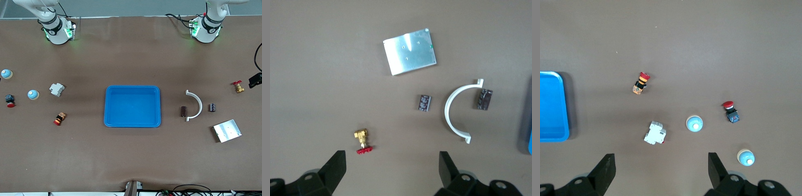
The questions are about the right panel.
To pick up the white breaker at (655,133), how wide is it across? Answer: 6.4 centimetres.
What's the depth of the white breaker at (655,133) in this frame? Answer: 58.9 centimetres.
